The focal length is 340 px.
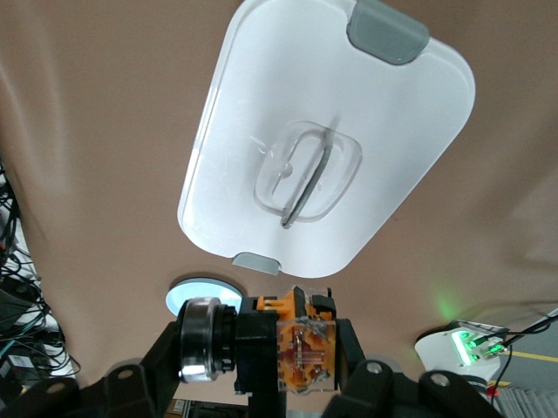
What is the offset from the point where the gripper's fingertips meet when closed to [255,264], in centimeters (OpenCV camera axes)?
(-2.3, 1.3, 29.3)

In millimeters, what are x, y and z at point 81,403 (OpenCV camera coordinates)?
(-62, 60, 104)

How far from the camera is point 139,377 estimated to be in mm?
109

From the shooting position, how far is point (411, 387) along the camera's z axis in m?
0.108

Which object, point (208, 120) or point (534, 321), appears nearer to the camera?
point (208, 120)

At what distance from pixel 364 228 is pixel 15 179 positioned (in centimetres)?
58.0

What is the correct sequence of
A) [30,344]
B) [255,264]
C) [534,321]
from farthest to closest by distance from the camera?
[30,344] > [534,321] > [255,264]

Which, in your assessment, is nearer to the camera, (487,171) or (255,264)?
(255,264)

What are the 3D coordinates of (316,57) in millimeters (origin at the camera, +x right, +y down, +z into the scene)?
(29, -127, 278)

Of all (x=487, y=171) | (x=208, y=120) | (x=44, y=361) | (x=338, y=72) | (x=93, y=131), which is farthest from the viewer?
(x=44, y=361)

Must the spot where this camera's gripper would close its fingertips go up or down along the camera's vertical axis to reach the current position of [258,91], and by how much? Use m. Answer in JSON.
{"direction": "up", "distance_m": 0.166}

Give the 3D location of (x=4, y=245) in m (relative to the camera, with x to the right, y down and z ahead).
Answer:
(-0.534, 0.067, 0.646)

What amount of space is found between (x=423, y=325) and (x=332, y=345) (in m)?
0.822

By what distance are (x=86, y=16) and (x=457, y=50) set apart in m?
0.455

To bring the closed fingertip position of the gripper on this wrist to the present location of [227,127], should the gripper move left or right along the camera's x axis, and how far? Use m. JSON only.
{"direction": "left", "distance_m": 0.041}

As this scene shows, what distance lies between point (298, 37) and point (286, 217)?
0.598ft

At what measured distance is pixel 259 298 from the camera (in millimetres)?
148

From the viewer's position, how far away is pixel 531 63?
0.429 metres

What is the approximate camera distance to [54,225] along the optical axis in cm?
63.6

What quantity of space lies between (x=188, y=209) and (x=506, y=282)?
704 mm

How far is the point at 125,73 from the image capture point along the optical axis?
0.443m

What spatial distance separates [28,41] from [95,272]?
0.476 m

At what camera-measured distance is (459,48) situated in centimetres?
41.9

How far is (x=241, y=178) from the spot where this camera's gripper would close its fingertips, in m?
0.225

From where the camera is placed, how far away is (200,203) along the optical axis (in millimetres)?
389

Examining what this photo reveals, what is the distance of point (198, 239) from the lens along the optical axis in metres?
0.426
